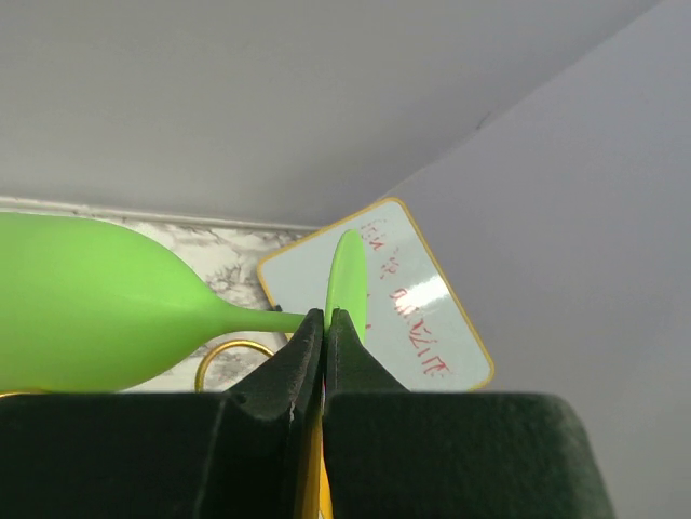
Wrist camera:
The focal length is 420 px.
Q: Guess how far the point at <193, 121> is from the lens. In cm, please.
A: 50.1
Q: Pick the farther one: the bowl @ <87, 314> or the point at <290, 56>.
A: point at <290, 56>
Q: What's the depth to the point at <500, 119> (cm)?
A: 79.8
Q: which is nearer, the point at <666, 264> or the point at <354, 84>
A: point at <354, 84>
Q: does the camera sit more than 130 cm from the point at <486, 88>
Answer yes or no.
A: No.
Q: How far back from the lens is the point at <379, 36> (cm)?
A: 48.6
